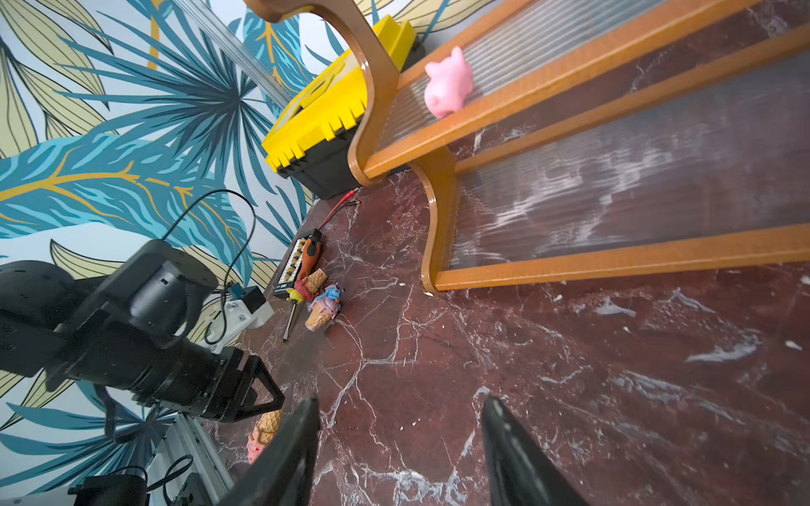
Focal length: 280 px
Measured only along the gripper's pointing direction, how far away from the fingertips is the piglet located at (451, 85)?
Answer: around 16.8 cm
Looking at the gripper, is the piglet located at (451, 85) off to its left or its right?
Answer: right
